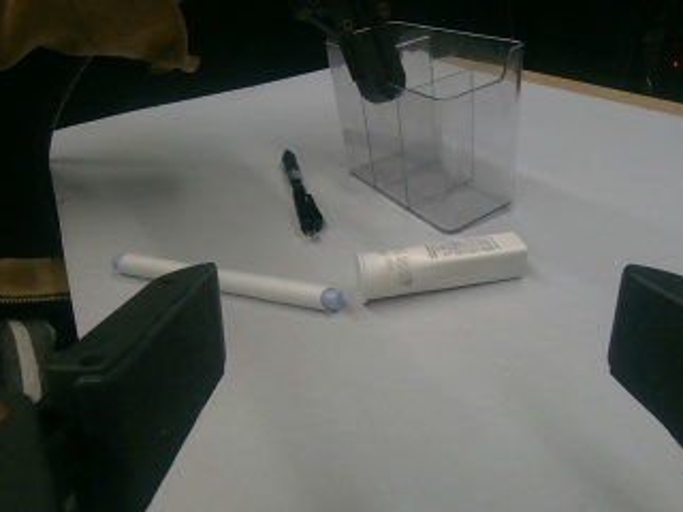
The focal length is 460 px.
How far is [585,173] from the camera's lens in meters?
0.34

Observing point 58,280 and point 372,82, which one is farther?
point 58,280

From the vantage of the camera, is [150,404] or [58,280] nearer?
[150,404]

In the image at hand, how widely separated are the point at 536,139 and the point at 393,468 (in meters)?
0.33

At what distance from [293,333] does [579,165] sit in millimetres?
264

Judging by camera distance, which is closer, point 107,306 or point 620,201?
point 107,306

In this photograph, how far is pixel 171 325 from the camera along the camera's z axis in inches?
2.88

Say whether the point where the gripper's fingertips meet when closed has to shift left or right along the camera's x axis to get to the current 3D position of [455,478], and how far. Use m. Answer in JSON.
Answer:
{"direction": "right", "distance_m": 0.026}

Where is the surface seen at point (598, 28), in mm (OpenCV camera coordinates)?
(818, -723, 1425)

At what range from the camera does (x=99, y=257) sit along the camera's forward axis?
308 mm

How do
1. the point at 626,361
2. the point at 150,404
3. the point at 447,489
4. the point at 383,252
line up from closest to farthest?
the point at 150,404, the point at 626,361, the point at 447,489, the point at 383,252

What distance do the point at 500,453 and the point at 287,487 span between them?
0.258 feet

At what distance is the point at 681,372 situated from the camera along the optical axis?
2.93 inches

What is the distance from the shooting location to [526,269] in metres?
0.25

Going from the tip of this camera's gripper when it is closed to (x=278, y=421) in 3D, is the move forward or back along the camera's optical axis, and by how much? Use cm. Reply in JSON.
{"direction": "forward", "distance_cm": 7.8}

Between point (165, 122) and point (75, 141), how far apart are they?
3.63 inches

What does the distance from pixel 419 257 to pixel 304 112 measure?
33.9 cm

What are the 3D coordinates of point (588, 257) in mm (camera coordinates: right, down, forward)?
(141, 1, 258)

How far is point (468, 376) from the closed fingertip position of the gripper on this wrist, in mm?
104

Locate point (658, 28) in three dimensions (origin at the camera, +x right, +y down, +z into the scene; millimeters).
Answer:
(1190, -854, 1670)

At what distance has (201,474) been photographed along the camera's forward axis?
0.568 feet

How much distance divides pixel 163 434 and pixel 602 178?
13.74 inches

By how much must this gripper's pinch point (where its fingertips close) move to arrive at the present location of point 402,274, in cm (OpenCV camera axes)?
(1.6, 0.1, 12.0)

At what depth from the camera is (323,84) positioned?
61.2 centimetres

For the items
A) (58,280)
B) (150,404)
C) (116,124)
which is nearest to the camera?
(150,404)

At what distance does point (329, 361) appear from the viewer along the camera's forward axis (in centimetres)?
21.3

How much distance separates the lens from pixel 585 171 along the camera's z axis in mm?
340
